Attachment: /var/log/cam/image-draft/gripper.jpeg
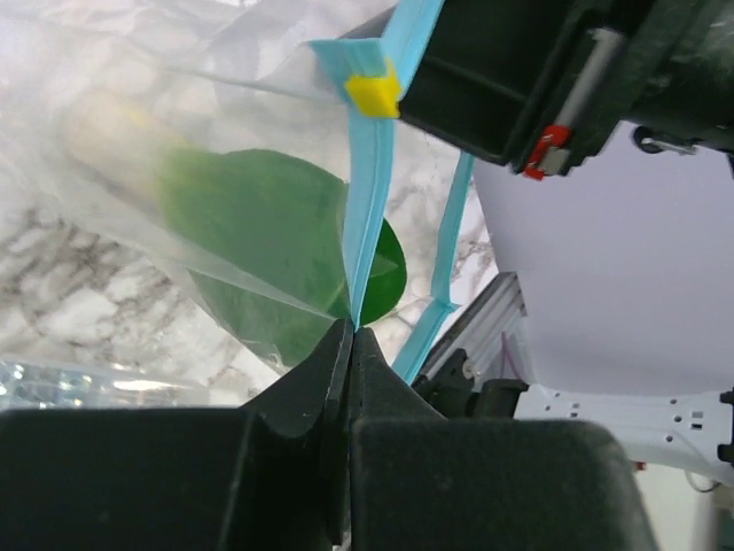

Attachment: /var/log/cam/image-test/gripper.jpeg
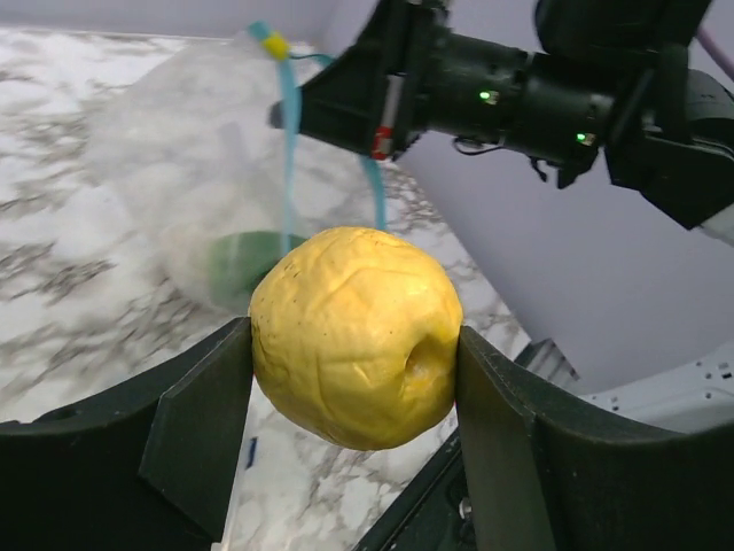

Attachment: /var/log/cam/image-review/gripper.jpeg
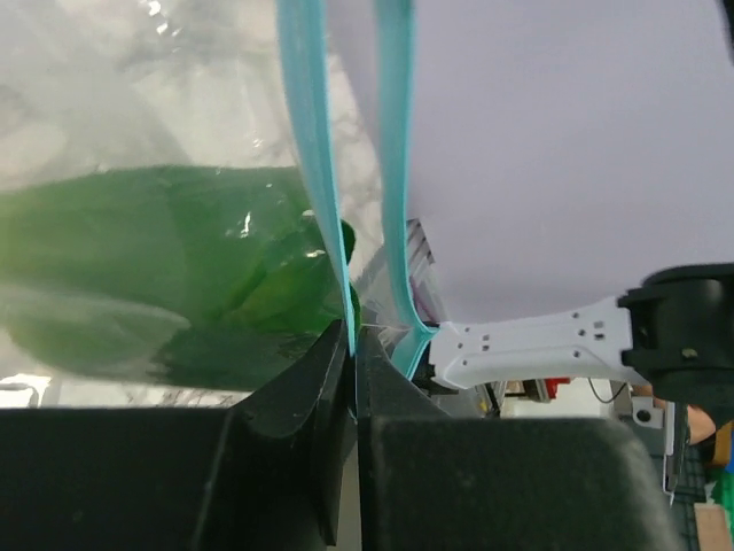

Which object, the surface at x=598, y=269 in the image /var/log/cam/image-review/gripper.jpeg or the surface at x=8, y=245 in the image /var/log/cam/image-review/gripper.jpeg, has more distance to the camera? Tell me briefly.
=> The surface at x=598, y=269 in the image /var/log/cam/image-review/gripper.jpeg is further.
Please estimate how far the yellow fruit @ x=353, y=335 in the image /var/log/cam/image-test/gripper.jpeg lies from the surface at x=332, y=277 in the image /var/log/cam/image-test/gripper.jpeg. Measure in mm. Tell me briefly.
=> Straight line: 20 millimetres.
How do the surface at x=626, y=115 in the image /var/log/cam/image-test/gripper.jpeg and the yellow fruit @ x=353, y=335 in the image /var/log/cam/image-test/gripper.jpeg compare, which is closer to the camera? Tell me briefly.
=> The nearer one is the yellow fruit @ x=353, y=335 in the image /var/log/cam/image-test/gripper.jpeg.
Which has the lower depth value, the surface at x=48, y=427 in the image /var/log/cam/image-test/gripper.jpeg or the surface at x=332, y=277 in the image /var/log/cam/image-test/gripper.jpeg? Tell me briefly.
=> I'd say the surface at x=48, y=427 in the image /var/log/cam/image-test/gripper.jpeg.
